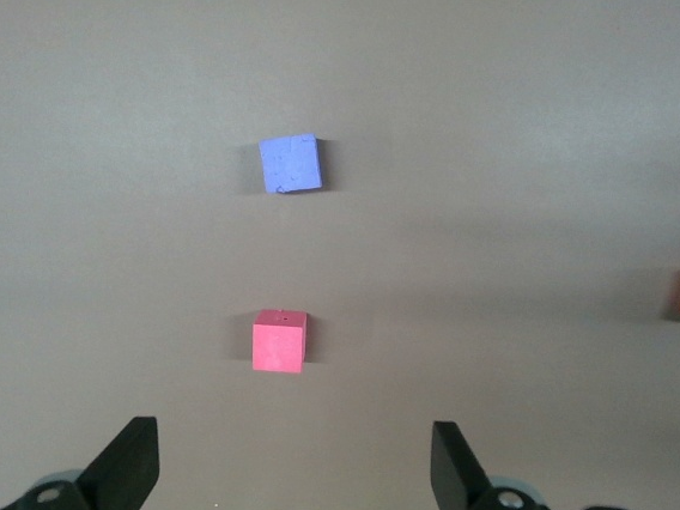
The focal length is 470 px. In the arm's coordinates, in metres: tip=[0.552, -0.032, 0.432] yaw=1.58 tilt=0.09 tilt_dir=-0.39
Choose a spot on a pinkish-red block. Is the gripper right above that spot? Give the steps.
Pinkish-red block: at (279, 340)
Spot straight below the gripper: (328, 264)
Offset right in the picture ≈ -0.058 m
Offset up in the picture ≈ -0.084 m
Picture right, in the arm's axes = (cos(yaw), sin(yaw)) = (cos(1.58), sin(1.58)) = (-0.009, 1.000)
Picture up, in the arm's axes = (-sin(yaw), cos(yaw)) = (-1.000, -0.009)
Move = offset right · picture right + offset up · picture up = -0.058 · (-0.009, 1.000) + (-0.084) · (-1.000, -0.009) = (0.085, -0.057) m
Goal = tip + move = (0.552, -0.032) + (0.085, -0.057) = (0.637, -0.089) m
Distance to move = √(0.085² + (-0.057)²) = 0.102 m
Lined up (within 0.02 m)? 0.102 ≥ 0.02, so no
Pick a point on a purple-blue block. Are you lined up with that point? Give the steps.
Purple-blue block: at (293, 163)
Spot straight below the gripper: (328, 264)
Offset right in the picture ≈ -0.035 m
Offset up in the picture ≈ 0.122 m
Picture right, in the arm's axes = (cos(yaw), sin(yaw)) = (cos(1.58), sin(1.58)) = (-0.009, 1.000)
Picture up, in the arm's axes = (-sin(yaw), cos(yaw)) = (-1.000, -0.009)
Move = offset right · picture right + offset up · picture up = -0.035 · (-0.009, 1.000) + 0.122 · (-1.000, -0.009) = (-0.122, -0.036) m
Goal = tip + move = (0.552, -0.032) + (-0.122, -0.036) = (0.430, -0.068) m
Distance to move = √((-0.122)² + (-0.036)²) = 0.127 m
Lined up (within 0.02 m)? 0.127 ≥ 0.02, so no
